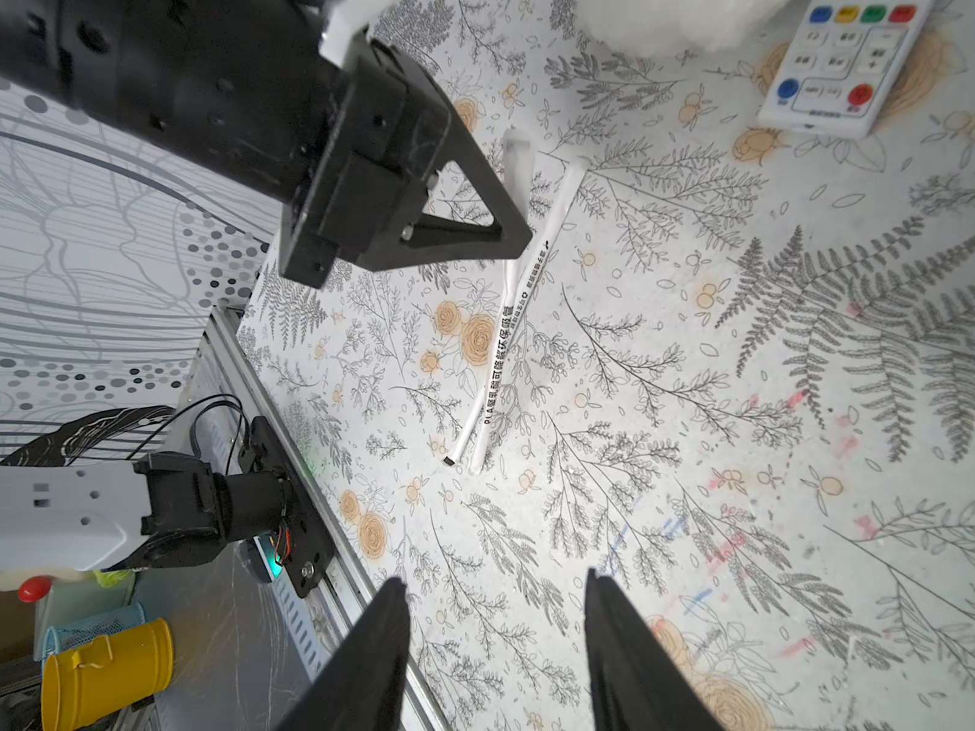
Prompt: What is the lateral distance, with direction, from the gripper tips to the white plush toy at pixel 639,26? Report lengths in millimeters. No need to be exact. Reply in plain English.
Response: Estimate: 72 millimetres to the right.

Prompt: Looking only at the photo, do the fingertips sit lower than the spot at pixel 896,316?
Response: Yes.

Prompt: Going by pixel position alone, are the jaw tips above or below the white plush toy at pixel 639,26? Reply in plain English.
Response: The jaw tips appear below the white plush toy at pixel 639,26 in the camera image.

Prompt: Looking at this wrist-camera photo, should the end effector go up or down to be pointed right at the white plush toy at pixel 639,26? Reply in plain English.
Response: Move up in the image.

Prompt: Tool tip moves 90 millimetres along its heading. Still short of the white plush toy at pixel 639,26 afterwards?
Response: yes

